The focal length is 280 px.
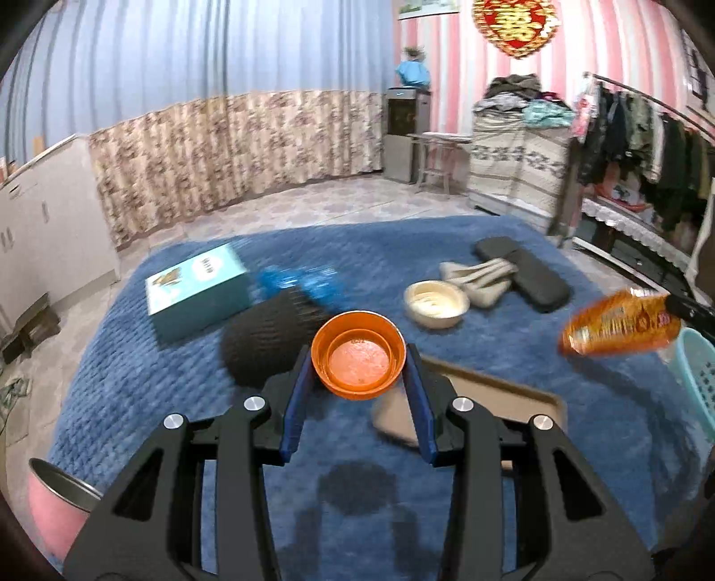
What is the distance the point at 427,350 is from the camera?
0.784 ft

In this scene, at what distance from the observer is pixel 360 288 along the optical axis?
0.311 metres

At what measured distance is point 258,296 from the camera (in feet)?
0.975

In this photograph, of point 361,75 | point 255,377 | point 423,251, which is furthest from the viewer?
point 361,75

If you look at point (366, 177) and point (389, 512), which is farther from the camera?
point (366, 177)

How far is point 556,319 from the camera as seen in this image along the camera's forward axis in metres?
0.259

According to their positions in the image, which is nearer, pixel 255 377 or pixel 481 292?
pixel 255 377

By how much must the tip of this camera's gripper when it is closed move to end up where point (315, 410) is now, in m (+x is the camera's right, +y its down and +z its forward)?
(-0.031, 0.059, 0.060)

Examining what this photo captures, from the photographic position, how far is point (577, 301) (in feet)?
0.922

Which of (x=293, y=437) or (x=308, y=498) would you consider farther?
(x=308, y=498)

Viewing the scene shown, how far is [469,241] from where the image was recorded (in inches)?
15.58

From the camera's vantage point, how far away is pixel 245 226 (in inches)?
69.82

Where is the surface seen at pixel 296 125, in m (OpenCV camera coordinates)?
(-0.562, -1.450, 2.181)

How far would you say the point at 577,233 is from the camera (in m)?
1.557

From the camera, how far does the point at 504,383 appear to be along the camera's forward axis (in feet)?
0.633

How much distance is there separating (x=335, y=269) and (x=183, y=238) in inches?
70.80

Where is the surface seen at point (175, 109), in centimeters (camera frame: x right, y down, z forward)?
(-134.9, -130.0, 139.6)

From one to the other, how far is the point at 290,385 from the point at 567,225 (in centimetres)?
239.2

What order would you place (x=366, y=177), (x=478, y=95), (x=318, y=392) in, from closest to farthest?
(x=318, y=392), (x=478, y=95), (x=366, y=177)

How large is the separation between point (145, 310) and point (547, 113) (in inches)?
87.19

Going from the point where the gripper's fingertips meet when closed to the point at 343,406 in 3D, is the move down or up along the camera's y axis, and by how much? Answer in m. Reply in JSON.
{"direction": "down", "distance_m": 0.057}

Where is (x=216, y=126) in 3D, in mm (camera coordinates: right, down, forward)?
(-1101, -1233, 1692)

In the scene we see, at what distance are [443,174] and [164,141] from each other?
7.961 ft

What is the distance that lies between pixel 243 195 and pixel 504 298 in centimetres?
238.6

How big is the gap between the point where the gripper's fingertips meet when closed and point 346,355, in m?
0.017

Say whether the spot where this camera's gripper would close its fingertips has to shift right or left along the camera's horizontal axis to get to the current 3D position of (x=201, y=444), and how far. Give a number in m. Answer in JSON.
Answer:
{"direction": "left", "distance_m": 0.043}

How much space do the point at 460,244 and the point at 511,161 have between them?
1.812m
